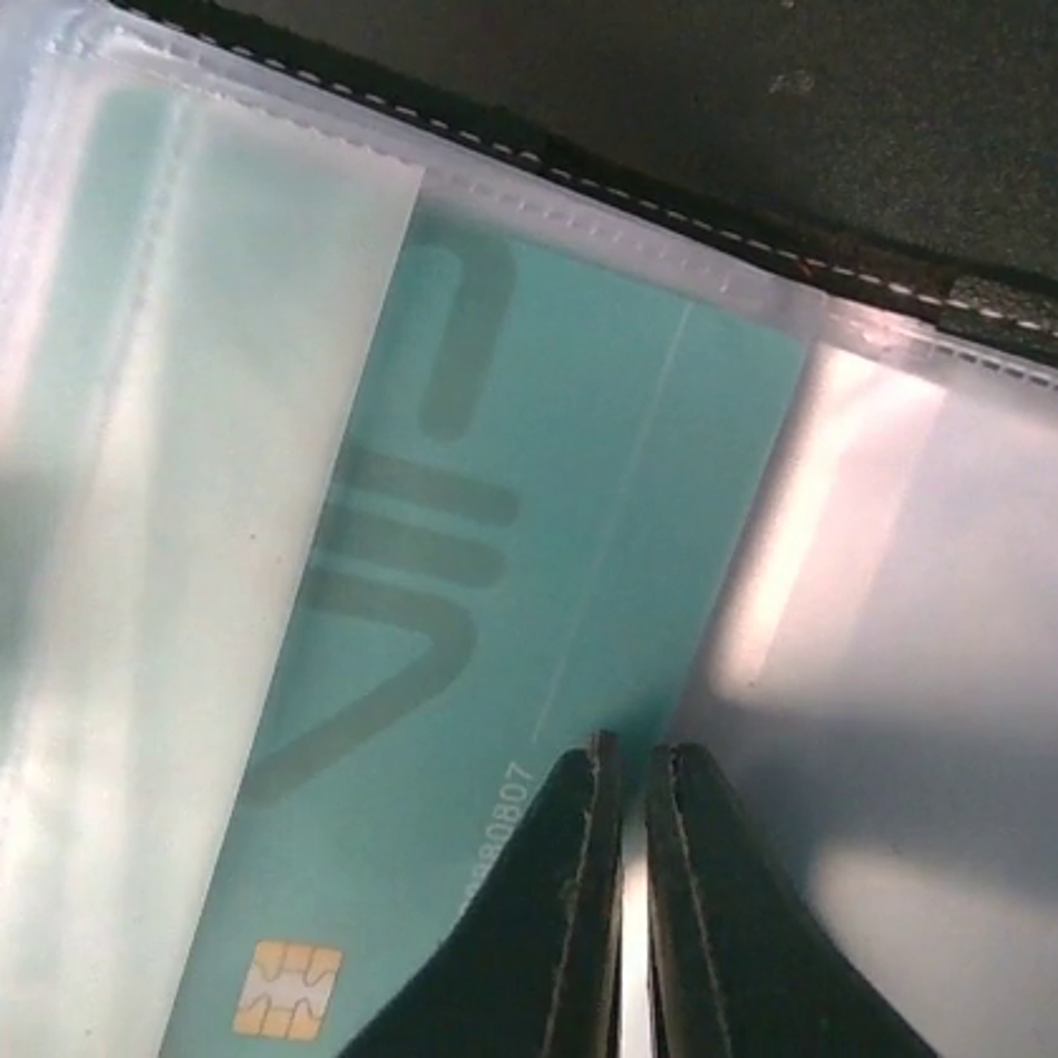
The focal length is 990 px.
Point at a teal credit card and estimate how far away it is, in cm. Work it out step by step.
Position in the image: (563, 429)
Edges: (291, 629), (652, 742)
Apparent size = sqrt((652 - 291)^2 + (742 - 629)^2) = 378 px
Physical size: about 3.5 cm
Distance from the camera = focal length * physical size / apparent size = 990 * 3.5 / 378 = 9.2 cm
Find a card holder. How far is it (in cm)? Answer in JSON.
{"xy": [341, 452], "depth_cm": 8.4}
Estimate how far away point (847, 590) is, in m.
0.09
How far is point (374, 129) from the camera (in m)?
0.08
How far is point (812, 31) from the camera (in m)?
0.10
